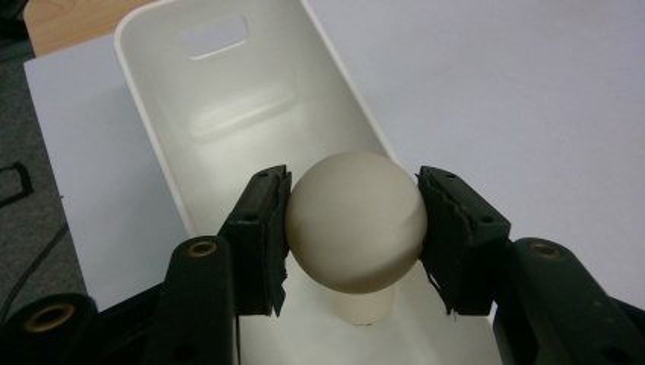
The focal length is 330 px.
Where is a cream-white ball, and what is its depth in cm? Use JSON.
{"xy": [355, 219], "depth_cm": 8.6}
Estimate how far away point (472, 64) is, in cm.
28.1
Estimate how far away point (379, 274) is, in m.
0.085
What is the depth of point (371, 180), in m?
0.093
